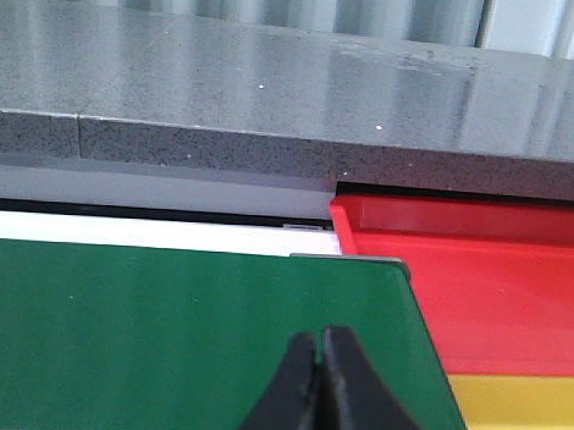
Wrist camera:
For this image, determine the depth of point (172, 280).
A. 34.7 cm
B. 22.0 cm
A

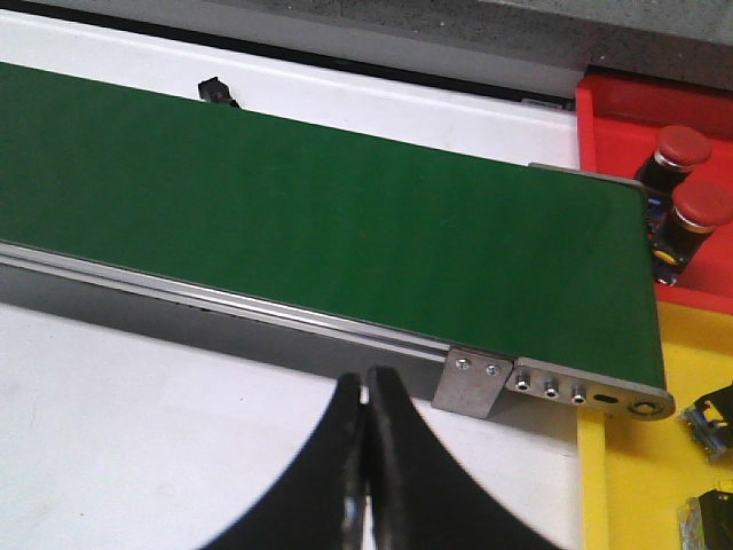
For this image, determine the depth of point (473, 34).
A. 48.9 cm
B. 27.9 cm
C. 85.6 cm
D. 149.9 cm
A

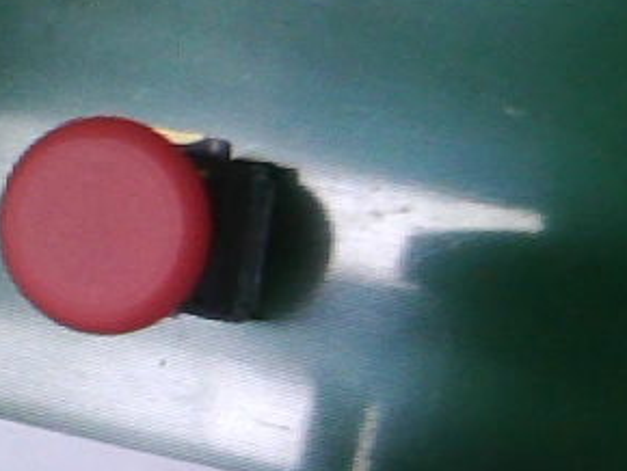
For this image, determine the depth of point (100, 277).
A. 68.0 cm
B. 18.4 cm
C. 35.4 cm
B

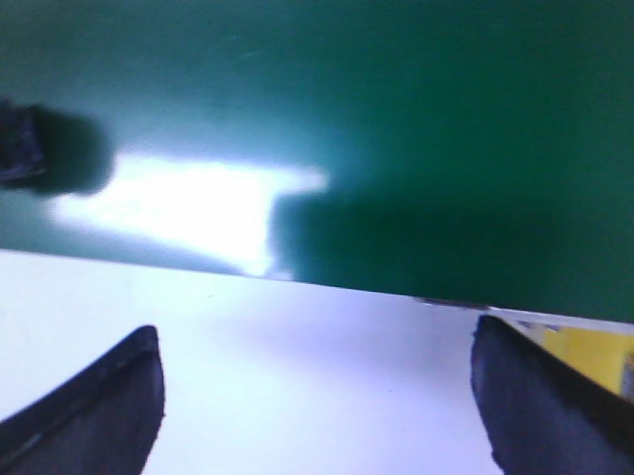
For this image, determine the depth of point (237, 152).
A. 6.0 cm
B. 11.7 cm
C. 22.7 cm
C

